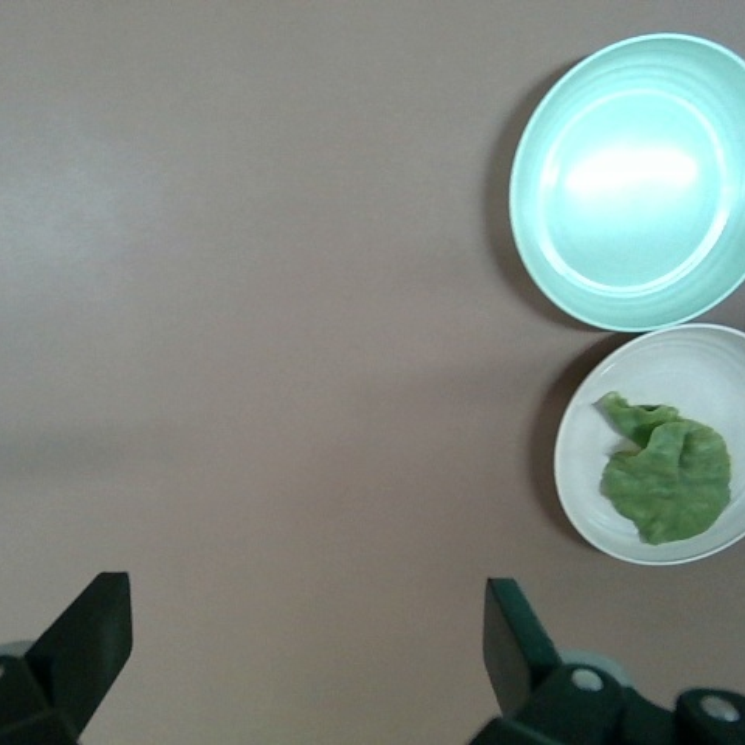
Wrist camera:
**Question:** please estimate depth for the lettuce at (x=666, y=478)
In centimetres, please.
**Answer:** 47.4

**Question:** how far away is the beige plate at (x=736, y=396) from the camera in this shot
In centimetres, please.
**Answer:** 47.8

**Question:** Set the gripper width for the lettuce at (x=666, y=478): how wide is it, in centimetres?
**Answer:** 10.2

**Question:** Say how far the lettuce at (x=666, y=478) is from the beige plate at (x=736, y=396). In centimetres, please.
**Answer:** 8.8

